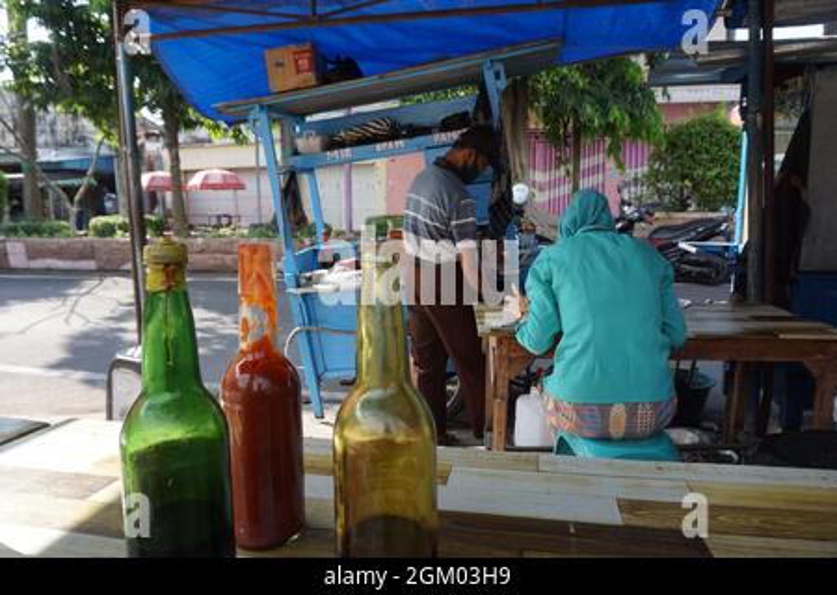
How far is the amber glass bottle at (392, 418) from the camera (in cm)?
79.5
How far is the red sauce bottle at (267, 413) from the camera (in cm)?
84.9
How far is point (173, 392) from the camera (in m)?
0.77
